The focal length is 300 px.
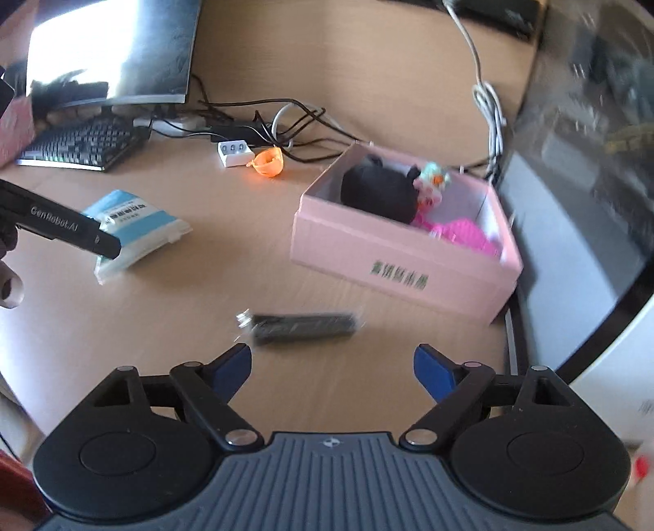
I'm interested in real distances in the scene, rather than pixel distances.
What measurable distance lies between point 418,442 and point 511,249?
0.800ft

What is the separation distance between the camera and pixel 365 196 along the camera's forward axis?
1.002 feet

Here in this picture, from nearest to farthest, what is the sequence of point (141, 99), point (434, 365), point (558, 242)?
1. point (434, 365)
2. point (558, 242)
3. point (141, 99)

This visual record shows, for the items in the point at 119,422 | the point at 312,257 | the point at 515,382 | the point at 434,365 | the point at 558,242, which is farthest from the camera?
the point at 312,257

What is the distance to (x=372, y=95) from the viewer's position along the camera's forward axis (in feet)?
1.436

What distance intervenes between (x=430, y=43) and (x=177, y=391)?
20.48 inches

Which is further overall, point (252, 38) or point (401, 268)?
point (252, 38)

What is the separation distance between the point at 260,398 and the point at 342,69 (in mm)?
492

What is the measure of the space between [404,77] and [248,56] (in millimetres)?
289

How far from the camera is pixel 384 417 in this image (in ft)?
0.598

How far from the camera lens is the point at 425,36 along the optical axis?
0.346 m

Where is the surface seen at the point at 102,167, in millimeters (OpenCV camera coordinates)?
(-360, -171, 361)

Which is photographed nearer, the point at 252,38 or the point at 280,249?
the point at 280,249

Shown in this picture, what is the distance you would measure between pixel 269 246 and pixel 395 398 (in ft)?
0.600

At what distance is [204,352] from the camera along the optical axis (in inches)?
7.82

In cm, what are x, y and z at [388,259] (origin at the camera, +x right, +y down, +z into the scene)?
(4.8, -1.3, 24.4)

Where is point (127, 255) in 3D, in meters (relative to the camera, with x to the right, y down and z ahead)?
(-0.174, -0.017, 0.221)

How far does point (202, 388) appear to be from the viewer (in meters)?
0.071

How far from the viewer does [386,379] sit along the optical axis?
20.3 centimetres

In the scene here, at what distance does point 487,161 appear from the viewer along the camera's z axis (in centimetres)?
40.9

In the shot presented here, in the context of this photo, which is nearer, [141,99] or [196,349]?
[196,349]

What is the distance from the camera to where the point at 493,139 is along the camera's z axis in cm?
39.1

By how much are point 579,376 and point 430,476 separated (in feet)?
0.452
